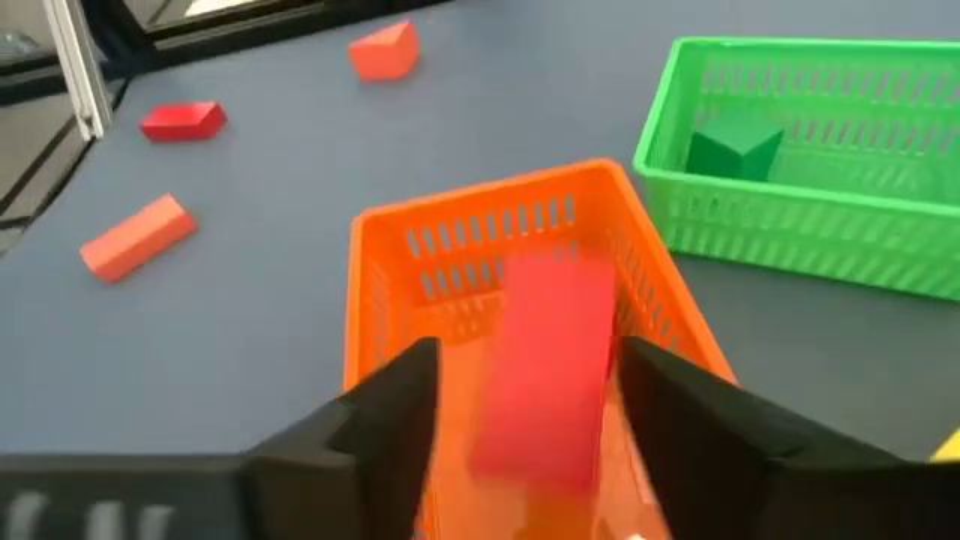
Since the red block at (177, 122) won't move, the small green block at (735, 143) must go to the left in the image to meet it.
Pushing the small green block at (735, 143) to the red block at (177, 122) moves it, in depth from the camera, farther
